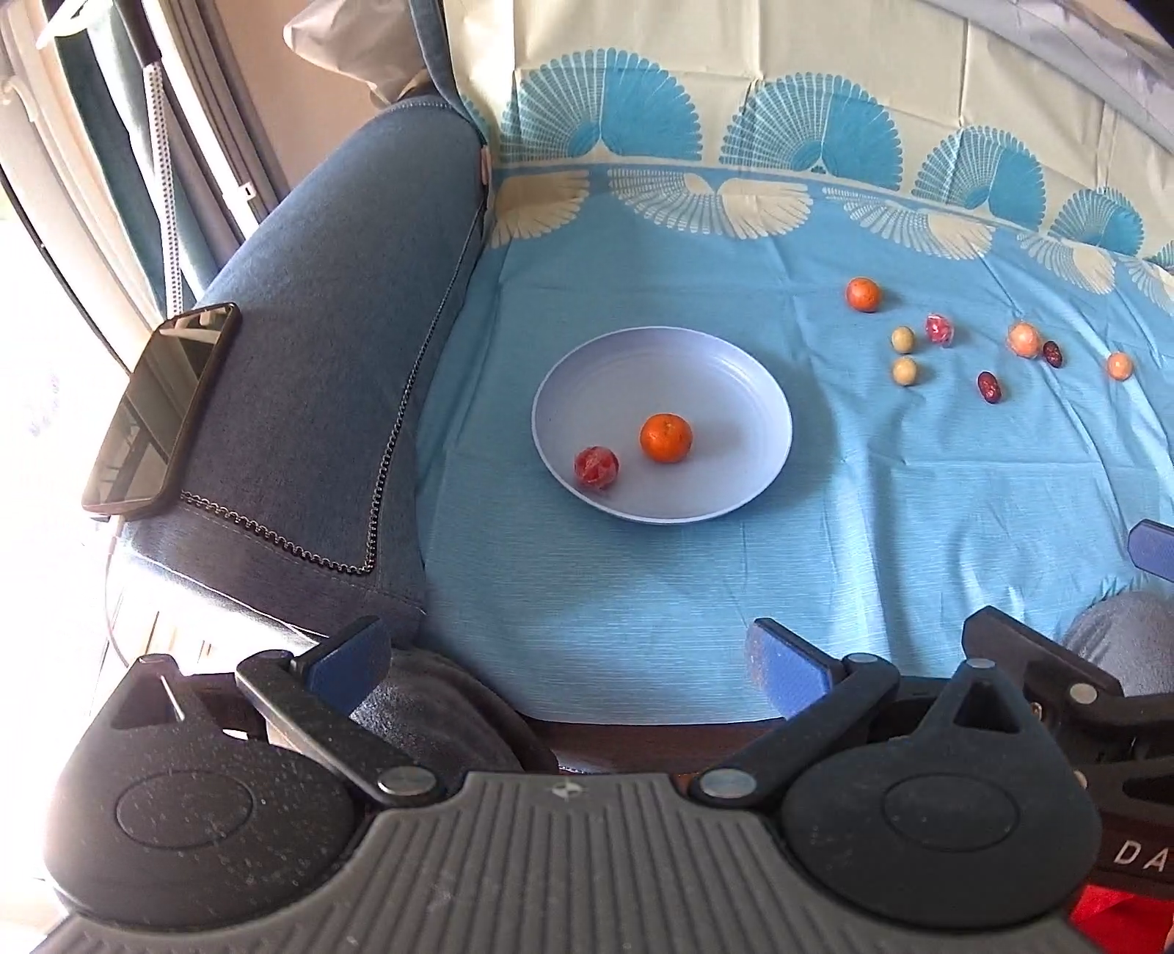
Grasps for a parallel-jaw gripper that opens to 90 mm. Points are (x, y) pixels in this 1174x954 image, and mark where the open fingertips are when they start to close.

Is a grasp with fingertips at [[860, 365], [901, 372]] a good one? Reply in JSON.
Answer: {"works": false, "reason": "finger_hits_object"}

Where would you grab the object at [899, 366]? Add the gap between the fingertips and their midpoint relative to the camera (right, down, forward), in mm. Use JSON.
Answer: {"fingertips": [[882, 367], [921, 374]], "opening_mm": 43, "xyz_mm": [307, -112, 434]}

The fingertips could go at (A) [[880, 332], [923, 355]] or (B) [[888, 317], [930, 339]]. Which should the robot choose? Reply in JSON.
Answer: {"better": "A", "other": "misses"}

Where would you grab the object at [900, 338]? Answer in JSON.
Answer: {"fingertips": [[876, 337], [927, 349]]}

